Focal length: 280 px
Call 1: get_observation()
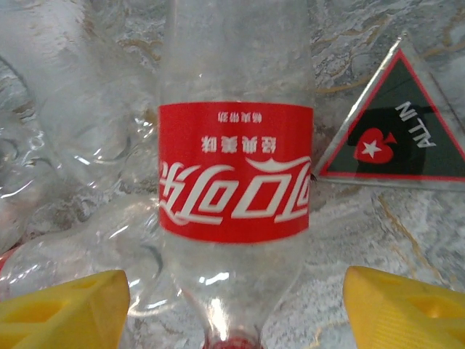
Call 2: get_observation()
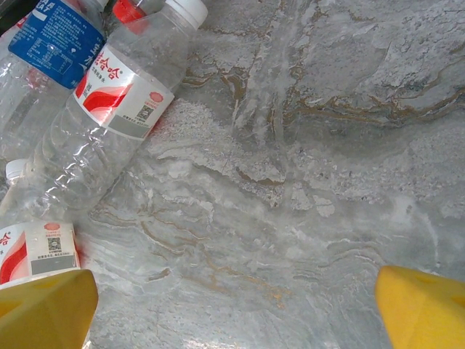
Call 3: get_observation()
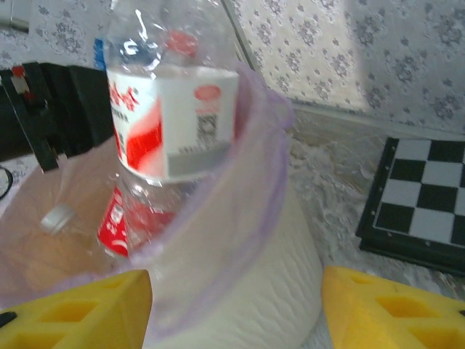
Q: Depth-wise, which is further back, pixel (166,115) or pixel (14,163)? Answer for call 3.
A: The more distant is pixel (14,163).
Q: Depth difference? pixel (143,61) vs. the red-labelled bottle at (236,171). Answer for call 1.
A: 8 centimetres.
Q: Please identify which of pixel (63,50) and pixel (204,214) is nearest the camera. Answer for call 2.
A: Pixel (204,214) is nearer.
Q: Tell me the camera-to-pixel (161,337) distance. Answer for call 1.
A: About 20 centimetres from the camera.
